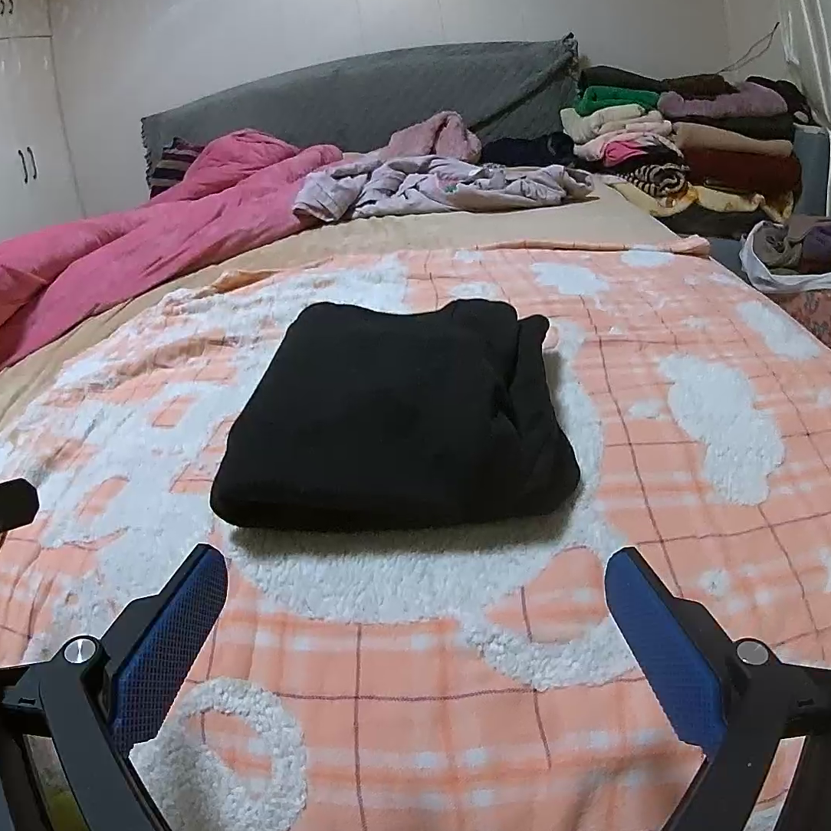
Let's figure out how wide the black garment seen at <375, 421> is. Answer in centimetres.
Approximately 19.8 centimetres
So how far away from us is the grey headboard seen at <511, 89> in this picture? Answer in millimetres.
Approximately 1652 millimetres
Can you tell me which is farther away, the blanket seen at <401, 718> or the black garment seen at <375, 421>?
The black garment
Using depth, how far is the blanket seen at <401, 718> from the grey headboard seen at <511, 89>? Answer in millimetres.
Approximately 2206 millimetres
